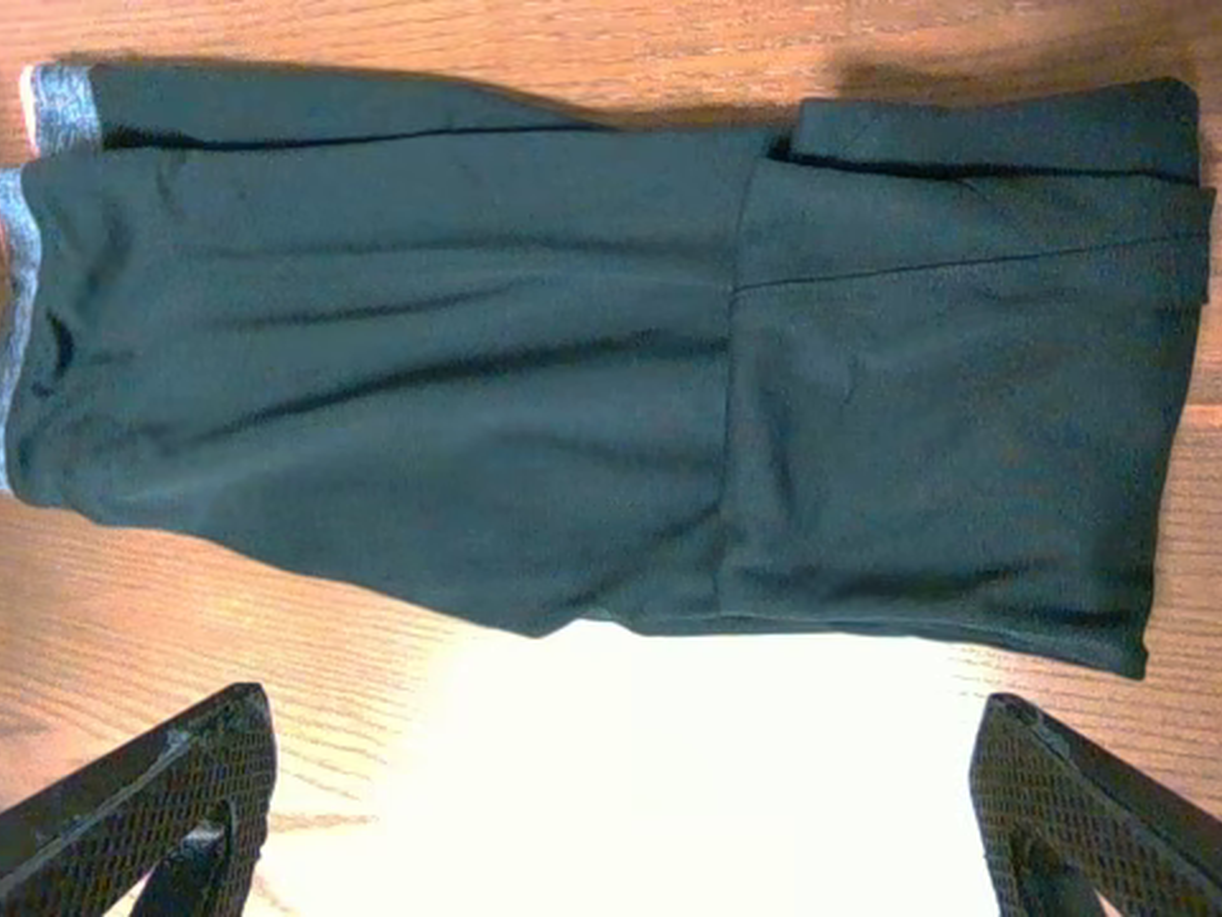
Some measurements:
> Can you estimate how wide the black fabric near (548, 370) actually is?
Around 17.1 cm
